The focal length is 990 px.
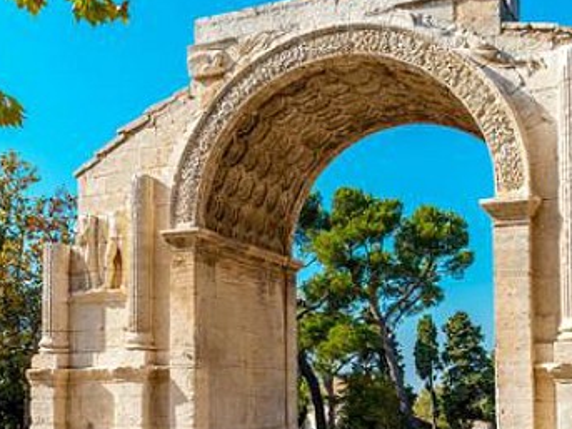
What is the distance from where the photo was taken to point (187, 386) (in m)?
10.7

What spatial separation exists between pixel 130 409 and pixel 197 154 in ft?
9.61

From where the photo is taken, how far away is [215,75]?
11328mm

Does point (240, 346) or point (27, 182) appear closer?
point (240, 346)

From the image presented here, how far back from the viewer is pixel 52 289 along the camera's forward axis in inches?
454

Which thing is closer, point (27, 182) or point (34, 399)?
point (34, 399)

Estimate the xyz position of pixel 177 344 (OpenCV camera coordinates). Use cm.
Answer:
(-119, 143, 1087)

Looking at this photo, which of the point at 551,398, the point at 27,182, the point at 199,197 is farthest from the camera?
the point at 27,182

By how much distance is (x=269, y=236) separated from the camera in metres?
13.0

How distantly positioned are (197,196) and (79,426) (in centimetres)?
299

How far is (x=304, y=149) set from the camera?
41.9ft

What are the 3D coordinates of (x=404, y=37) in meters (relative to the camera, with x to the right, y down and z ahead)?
(1.23, -1.85, 10.33)

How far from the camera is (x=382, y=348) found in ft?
87.4

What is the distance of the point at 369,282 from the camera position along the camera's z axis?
26.3 meters

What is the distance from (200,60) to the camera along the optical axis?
37.5 feet

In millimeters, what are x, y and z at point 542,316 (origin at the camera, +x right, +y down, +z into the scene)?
(2404, 949, 9535)

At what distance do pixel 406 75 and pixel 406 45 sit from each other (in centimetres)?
50

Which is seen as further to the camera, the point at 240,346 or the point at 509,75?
the point at 240,346

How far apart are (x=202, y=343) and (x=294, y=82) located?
3068 mm

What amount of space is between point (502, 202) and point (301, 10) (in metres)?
3.25

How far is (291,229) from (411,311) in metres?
14.0

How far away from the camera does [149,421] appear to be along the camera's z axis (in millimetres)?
10854

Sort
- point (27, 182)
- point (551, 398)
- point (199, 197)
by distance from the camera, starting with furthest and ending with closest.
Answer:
point (27, 182), point (199, 197), point (551, 398)
